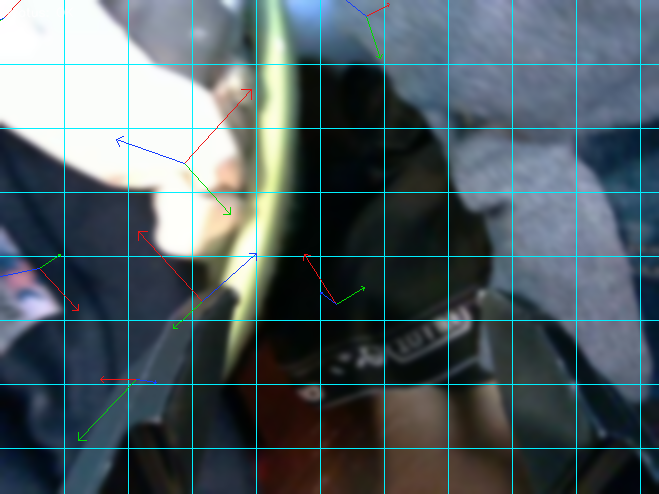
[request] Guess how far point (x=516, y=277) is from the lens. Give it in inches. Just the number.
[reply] 4.6
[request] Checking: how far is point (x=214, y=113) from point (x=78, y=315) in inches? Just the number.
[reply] 3.2
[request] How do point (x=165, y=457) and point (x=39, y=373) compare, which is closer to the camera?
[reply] point (x=165, y=457)
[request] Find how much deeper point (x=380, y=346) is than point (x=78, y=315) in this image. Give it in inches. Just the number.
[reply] 2.3
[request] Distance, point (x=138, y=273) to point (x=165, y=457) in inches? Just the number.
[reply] 3.3
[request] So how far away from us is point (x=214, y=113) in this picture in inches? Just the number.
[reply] 4.7
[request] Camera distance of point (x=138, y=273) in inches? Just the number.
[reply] 5.5
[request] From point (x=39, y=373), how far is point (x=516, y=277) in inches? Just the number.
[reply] 5.8
